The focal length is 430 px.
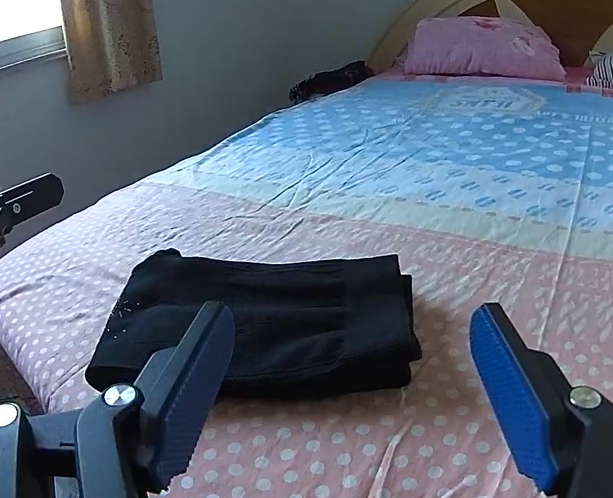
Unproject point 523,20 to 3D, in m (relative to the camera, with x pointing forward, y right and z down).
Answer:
(1.481, 0.919, -0.961)

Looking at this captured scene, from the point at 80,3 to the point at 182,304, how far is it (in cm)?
133.5

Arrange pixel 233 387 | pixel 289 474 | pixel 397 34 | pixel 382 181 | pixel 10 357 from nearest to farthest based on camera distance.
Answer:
1. pixel 289 474
2. pixel 233 387
3. pixel 10 357
4. pixel 382 181
5. pixel 397 34

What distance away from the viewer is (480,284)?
42.9cm

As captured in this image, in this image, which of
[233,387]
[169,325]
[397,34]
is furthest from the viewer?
[397,34]

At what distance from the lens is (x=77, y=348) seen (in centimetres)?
41.4

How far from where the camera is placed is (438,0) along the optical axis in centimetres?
165.5

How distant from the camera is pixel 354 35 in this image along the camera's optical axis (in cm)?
201.3

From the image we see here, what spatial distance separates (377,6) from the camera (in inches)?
73.69

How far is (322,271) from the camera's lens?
0.418 m

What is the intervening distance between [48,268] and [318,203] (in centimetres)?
42.2

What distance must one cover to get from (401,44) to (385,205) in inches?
61.97

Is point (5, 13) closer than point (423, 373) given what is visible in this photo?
No

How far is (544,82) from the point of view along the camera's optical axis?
47.05 inches

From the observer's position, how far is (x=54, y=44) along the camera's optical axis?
1248 mm

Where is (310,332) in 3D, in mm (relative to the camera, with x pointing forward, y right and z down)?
(360, 3, 71)

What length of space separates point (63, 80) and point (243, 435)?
1445mm

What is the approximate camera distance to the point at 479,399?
305 millimetres

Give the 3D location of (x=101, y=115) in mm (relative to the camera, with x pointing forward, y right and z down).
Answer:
(1423, -772, -466)

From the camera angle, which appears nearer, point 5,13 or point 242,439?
point 242,439

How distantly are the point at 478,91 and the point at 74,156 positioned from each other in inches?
54.79

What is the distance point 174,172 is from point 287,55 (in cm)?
162.5

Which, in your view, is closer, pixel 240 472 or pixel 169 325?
pixel 240 472
